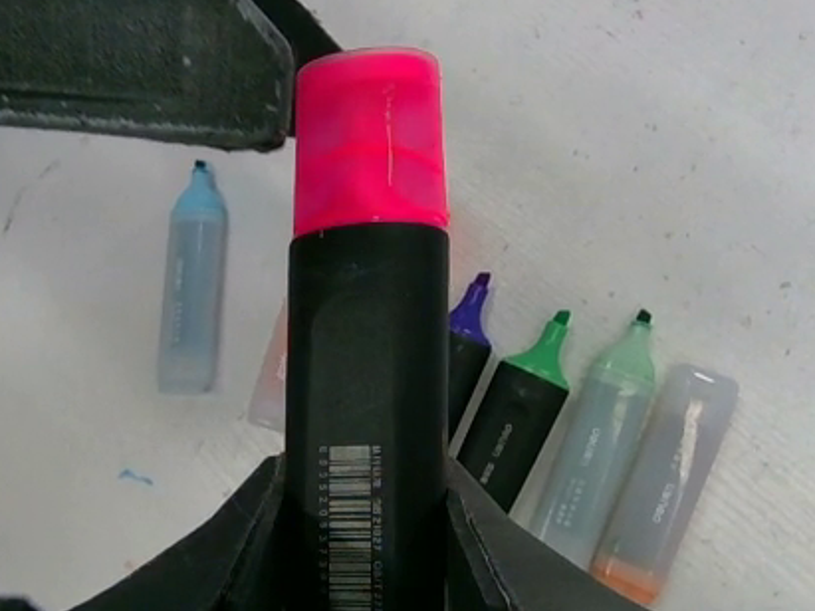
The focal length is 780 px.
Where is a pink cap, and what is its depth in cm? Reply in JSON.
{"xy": [369, 104], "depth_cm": 12.6}
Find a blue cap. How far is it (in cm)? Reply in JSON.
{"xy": [466, 314], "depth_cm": 29.4}
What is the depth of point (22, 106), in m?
0.09
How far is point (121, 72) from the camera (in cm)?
8.9
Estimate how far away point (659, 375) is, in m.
0.28
